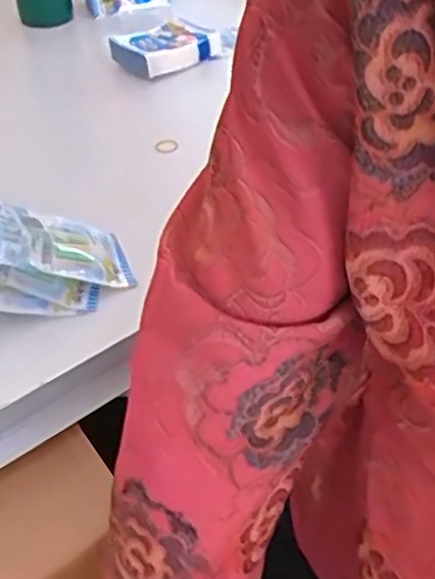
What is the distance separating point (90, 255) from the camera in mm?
510

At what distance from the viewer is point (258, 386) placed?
1.004ft

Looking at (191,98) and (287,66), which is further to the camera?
(191,98)

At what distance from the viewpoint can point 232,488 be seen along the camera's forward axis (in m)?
0.33

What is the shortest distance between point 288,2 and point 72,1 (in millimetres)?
887

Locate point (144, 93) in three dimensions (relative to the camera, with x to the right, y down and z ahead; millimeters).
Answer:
(-82, -225, 795)

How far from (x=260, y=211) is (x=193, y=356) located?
7.3 cm

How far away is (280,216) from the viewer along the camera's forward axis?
0.27m

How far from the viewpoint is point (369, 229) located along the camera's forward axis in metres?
0.25

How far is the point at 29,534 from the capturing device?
447 millimetres

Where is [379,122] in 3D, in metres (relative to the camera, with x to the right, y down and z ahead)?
(0.052, -0.054, 0.221)

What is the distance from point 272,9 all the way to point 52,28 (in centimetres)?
82.3

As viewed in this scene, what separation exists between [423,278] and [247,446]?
126mm

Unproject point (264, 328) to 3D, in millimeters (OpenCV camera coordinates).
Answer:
(20, 16, 294)

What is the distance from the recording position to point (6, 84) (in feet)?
4.25

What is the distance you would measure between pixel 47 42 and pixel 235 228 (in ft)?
2.52

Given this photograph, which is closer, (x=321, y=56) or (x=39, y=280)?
(x=321, y=56)

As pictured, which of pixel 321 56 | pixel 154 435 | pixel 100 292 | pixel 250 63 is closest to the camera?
pixel 321 56

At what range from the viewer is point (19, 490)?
0.46 m

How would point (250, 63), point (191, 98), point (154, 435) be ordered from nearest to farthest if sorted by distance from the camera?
point (250, 63) < point (154, 435) < point (191, 98)

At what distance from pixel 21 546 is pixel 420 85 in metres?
0.37

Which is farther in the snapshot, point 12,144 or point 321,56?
point 12,144

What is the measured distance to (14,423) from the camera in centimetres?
47.5
